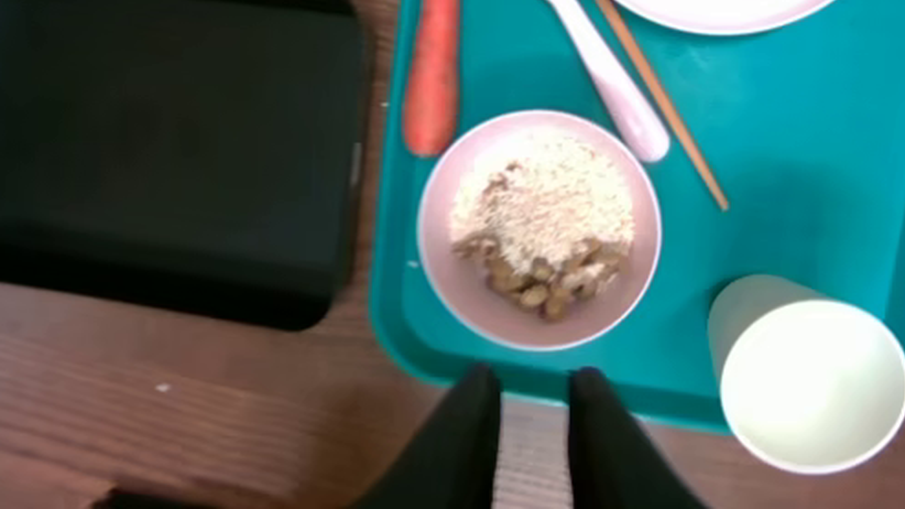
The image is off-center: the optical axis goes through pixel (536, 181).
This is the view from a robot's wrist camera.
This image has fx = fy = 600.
(1) How is the orange carrot positioned relative to the camera? Give its x, y, z in m, where the axes are x right, y down, z forward.
Solution: (-0.054, -0.053, 0.314)
